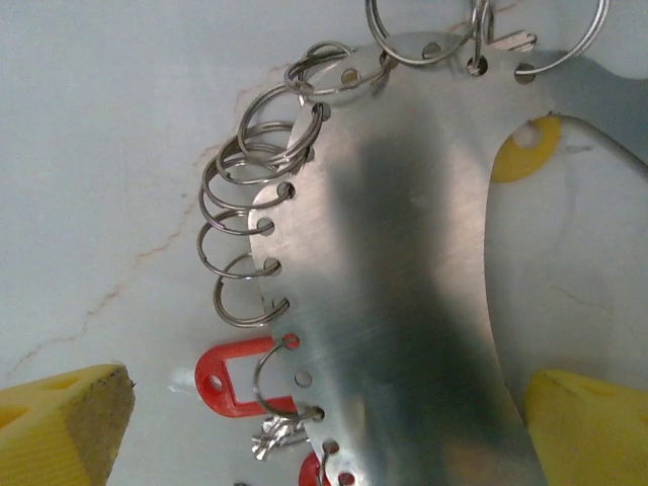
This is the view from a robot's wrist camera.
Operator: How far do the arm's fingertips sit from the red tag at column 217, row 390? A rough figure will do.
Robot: The fingertips are 4 cm from the red tag at column 217, row 390.
